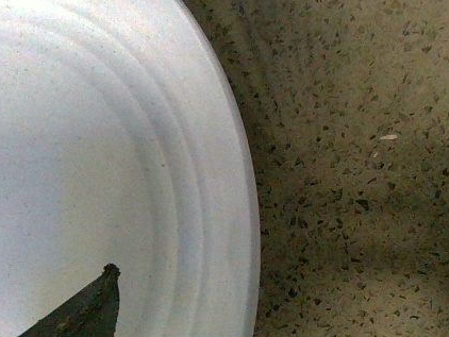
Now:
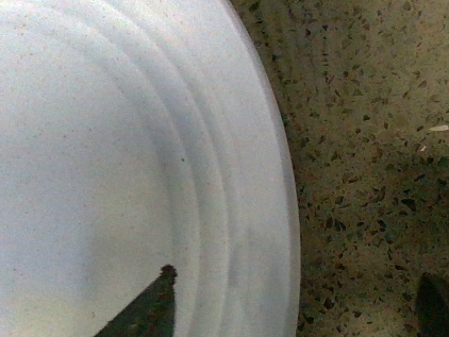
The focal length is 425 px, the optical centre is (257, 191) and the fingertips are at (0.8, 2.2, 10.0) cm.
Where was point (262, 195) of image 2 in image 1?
[230, 196]
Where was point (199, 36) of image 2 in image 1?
[177, 56]
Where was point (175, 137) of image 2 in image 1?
[156, 145]
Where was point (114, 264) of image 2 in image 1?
[102, 258]
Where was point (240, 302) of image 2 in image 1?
[212, 290]
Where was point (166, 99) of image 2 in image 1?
[148, 111]
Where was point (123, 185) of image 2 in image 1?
[110, 188]
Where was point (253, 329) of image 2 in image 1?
[222, 313]
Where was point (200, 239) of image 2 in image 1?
[178, 236]
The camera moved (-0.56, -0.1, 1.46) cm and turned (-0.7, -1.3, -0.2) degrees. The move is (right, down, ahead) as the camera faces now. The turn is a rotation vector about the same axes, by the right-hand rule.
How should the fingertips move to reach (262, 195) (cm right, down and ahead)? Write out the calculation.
Match in image 1: (230, 196)
Lens distortion: small
With the camera's turn undone = (230, 196) rotated by (0.7, 1.3, 0.2) degrees = (240, 191)
Parallax in x = 240 − 262 = -22 px
Pixels from centre = 240 − 257 = -17 px
Depth = (focal length × move right − pixels from centre × move ahead) ÷ parallax = (425 × (-0.56) − (-17) × 1.46) ÷ (-22) = (-238 − (-24.82)) ÷ (-22) = -213.18 ÷ (-22) = 9.7 cm
Right of the camera = (x − centre x) × depth ÷ focal length = (262 − 257) × 9.7 ÷ 425 = 0.1 cm
Down from the camera = (y − centre y) × depth ÷ focal length = (195 − 191) × 9.7 ÷ 425 = 0.1 cm
From the fingertips = (right, down, depth) − fingertips = (0.1, 0.1, 9.7) − (0.8, 2.2, 10.0) = (-0.7, -2.1, -0.3) cm
Would the fingertips close on that exact spot? no
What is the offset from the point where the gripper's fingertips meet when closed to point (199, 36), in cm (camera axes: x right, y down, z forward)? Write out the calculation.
Match in image 1: (177, 56)
Lens distortion: small
With the camera's turn undone = (177, 56) rotated by (0.7, 1.3, 0.2) degrees = (187, 51)
Parallax in y = 51 − 36 = 15 px
Pixels from centre = 51 − 191 = -140 px
Depth = (focal length × move down − pixels from centre × move ahead) ÷ parallax = (425 × (-0.1) − (-140) × 1.46) ÷ 15 = (-42.5 − (-204.4)) ÷ 15 = 161.9 ÷ 15 = 10.8 cm
Right of the camera = (x − centre x) × depth ÷ focal length = (199 − 257) × 10.8 ÷ 425 = -1.5 cm
Down from the camera = (y − centre y) × depth ÷ focal length = (36 − 191) × 10.8 ÷ 425 = -3.9 cm
From the fingertips = (right, down, depth) − fingertips = (-1.5, -3.9, 10.8) − (0.8, 2.2, 10.0) = (-2.3, -6.1, 0.8) cm
Would the fingertips close on that exact spot? no
